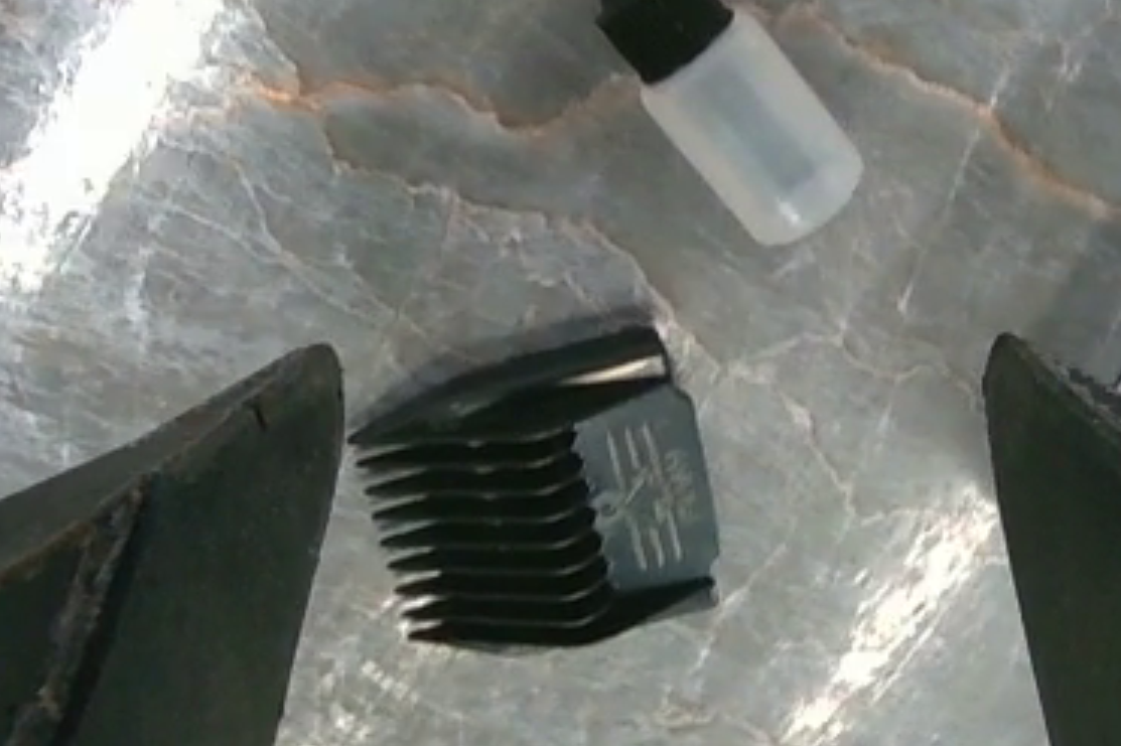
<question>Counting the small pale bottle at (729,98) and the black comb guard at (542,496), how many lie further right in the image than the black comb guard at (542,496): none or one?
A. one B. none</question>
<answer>A. one</answer>
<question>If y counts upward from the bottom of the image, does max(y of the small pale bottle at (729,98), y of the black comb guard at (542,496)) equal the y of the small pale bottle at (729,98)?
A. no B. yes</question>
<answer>B. yes</answer>
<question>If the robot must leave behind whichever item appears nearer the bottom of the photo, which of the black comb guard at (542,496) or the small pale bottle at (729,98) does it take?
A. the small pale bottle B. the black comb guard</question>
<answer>A. the small pale bottle</answer>
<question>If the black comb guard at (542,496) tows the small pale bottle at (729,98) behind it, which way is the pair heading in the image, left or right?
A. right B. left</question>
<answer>B. left</answer>
